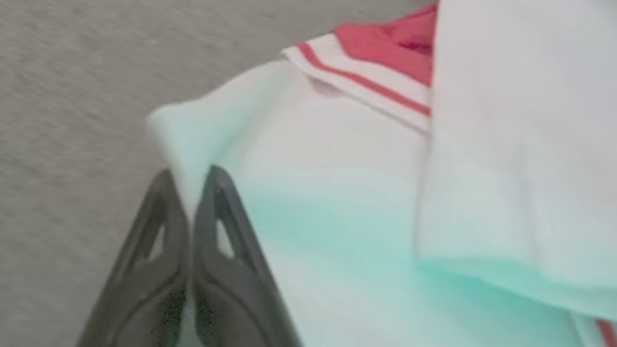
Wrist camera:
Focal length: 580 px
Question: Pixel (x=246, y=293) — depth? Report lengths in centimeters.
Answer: 7.7 cm.

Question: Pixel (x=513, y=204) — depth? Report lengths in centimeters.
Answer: 12.1 cm.

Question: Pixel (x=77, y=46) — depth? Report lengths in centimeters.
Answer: 15.2 cm.

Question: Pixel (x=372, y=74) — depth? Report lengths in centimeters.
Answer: 14.3 cm.

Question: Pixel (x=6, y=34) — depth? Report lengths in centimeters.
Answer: 15.0 cm.

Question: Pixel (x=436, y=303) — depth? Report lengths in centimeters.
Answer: 11.3 cm.

